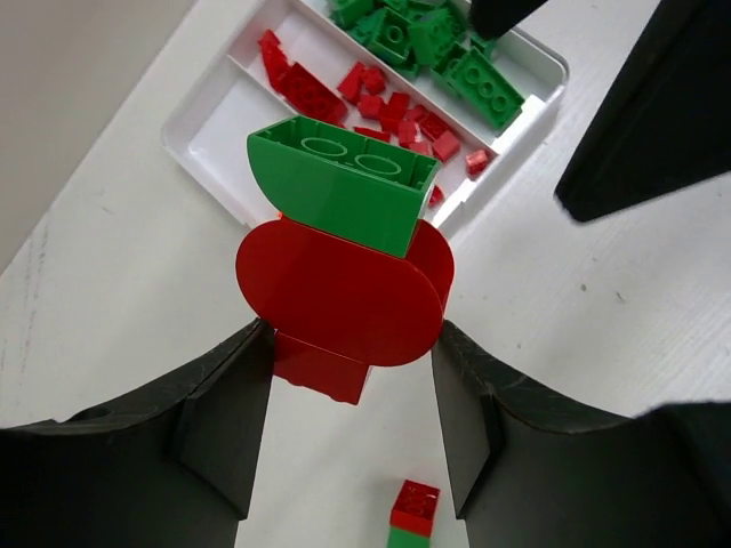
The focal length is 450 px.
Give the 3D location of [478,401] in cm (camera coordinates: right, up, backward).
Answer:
(2.0, -2.3, -8.3)

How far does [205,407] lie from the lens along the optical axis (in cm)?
8.8

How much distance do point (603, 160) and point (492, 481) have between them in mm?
62

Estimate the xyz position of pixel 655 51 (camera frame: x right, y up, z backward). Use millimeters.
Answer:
(45, 36, -69)

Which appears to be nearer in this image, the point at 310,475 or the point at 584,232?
the point at 584,232

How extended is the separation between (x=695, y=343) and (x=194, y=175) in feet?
1.468

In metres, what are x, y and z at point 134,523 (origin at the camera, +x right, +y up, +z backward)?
(-0.035, -0.036, -0.066)

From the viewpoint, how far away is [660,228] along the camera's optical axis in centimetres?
35.4

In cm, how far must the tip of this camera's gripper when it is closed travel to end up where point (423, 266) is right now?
3.4

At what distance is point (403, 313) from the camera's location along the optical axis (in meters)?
0.124

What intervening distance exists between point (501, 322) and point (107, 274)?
0.406 metres

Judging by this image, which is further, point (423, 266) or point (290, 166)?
point (423, 266)

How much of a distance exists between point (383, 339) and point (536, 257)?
28.2 cm

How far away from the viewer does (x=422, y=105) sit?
392mm

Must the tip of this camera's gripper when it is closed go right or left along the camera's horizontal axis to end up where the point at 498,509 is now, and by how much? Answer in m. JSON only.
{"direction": "right", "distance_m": 0.027}

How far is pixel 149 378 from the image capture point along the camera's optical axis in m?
0.453

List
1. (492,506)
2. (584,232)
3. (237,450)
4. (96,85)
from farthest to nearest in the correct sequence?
(96,85)
(584,232)
(237,450)
(492,506)

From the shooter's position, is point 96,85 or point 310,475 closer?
point 310,475

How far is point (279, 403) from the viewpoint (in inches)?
16.45

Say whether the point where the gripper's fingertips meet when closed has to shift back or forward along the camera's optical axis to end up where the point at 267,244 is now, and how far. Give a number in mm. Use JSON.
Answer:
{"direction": "back", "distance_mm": 25}

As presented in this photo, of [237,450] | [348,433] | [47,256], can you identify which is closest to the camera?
[237,450]

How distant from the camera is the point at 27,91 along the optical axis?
1.326 ft

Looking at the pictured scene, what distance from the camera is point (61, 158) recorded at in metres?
0.472

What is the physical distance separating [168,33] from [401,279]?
495mm

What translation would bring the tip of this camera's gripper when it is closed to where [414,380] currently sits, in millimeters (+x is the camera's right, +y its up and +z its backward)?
(45, -71, -241)

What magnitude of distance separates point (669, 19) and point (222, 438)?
0.367 ft

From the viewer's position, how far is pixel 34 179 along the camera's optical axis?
46.4 cm
